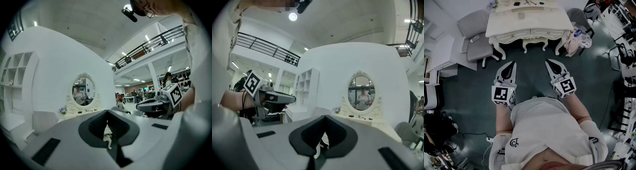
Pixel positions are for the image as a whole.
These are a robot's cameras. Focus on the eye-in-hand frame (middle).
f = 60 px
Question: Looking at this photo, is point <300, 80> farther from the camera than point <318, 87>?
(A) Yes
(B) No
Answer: (A) Yes

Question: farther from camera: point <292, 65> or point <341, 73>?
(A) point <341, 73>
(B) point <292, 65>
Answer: (B) point <292, 65>

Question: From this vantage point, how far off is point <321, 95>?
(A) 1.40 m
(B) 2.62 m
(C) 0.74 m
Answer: (A) 1.40 m

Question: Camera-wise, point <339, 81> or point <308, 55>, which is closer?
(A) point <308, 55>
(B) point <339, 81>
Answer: (B) point <339, 81>

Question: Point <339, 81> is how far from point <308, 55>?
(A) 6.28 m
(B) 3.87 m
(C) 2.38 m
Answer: (C) 2.38 m

